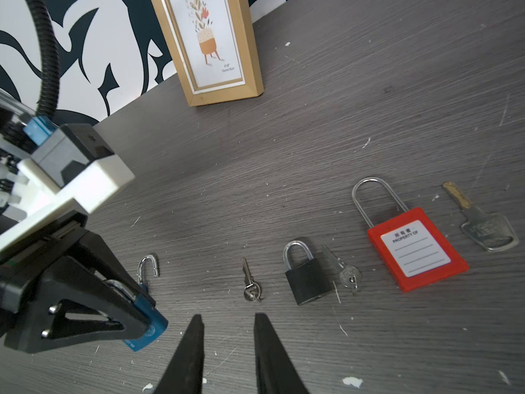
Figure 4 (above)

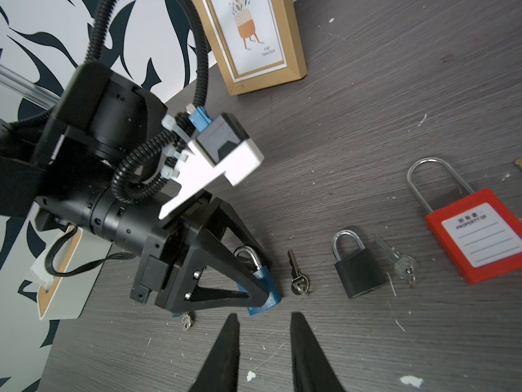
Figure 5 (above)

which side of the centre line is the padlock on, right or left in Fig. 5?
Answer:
Right
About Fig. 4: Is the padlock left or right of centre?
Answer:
Right
